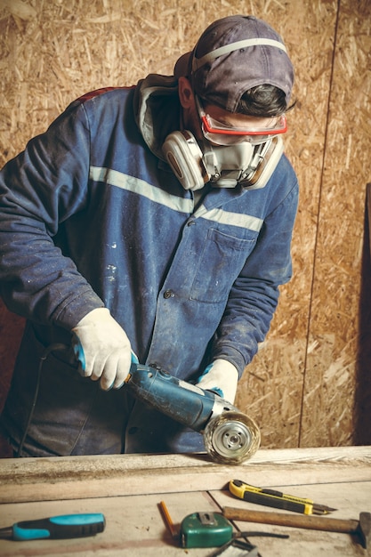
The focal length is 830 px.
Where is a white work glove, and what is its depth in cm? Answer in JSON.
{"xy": [102, 349], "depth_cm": 143.4}
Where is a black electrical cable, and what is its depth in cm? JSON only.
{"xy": [36, 391], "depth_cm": 155.5}
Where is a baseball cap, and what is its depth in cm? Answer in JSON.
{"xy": [237, 60], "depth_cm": 139.6}
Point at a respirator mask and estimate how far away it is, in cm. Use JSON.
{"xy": [224, 155], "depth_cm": 150.7}
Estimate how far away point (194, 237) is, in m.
1.597
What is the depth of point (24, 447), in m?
1.624
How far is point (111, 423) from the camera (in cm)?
163.6
